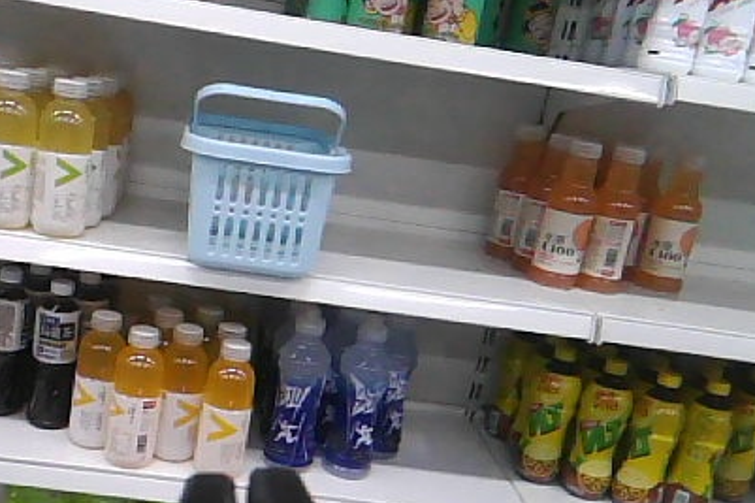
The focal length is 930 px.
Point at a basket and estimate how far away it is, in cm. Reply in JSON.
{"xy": [262, 179], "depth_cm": 105.4}
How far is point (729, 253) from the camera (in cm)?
149.2
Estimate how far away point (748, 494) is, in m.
1.410
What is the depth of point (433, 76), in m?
1.403
